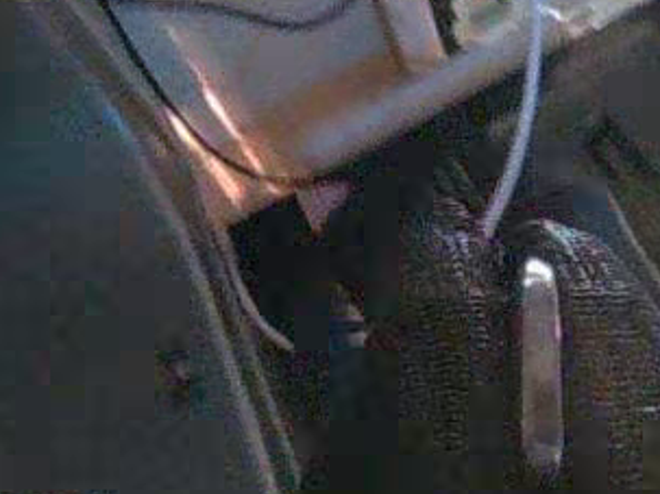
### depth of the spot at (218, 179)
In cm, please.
Approximately 66.9 centimetres

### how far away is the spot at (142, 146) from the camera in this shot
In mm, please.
Approximately 563 millimetres

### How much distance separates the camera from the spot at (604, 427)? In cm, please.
Approximately 6.6 centimetres

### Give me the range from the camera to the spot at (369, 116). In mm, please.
Approximately 644 millimetres

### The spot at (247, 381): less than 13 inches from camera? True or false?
False

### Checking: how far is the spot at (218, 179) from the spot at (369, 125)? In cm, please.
Approximately 12.2 centimetres

